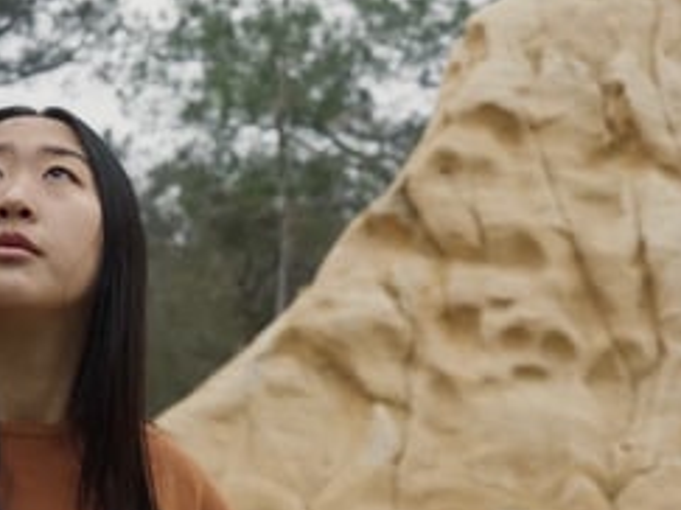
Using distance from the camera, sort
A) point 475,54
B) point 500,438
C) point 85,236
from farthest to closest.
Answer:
1. point 475,54
2. point 500,438
3. point 85,236

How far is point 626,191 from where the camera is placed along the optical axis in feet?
22.4

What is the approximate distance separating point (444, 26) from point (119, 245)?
16.6 meters

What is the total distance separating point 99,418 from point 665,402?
5372 millimetres

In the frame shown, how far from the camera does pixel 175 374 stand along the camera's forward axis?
593 inches

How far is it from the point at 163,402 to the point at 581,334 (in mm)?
9076

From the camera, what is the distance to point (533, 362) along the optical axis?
646 cm

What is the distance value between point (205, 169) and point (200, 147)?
297 millimetres

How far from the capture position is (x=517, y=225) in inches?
265

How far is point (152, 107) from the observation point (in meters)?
17.1

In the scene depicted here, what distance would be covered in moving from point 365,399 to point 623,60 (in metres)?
2.18

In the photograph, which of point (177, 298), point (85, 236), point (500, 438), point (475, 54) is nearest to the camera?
point (85, 236)

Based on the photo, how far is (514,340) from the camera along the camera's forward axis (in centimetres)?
652

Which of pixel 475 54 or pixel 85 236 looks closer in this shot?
pixel 85 236

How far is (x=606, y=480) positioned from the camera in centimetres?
617

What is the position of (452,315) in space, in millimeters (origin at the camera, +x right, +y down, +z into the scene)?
(536, 288, 6668)

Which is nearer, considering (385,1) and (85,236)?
(85,236)

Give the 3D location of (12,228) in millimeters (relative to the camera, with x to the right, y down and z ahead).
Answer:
(-278, -23, 1164)

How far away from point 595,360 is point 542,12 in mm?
1931

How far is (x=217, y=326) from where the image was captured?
15982 mm

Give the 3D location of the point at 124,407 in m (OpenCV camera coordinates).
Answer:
(-0.19, 0.14, 1.23)

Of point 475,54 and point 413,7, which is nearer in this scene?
point 475,54

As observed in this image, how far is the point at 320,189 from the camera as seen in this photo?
54.7ft
